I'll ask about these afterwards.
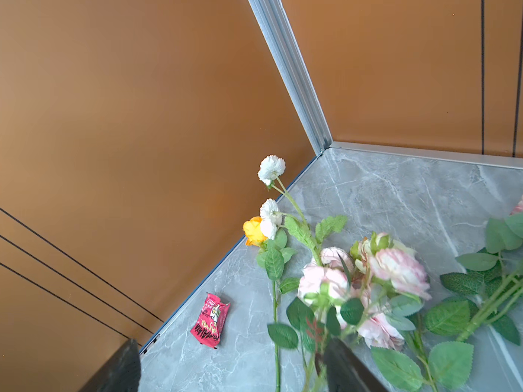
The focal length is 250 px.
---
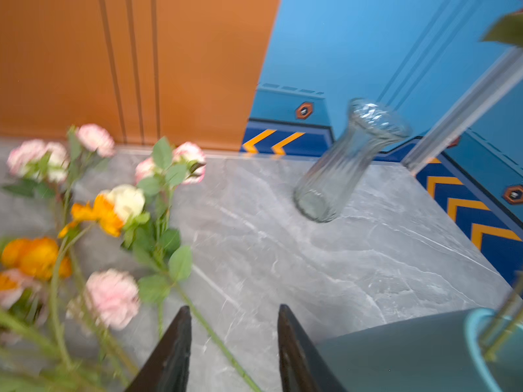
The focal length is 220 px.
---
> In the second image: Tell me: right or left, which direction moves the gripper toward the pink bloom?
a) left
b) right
a
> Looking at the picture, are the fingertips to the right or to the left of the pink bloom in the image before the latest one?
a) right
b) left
b
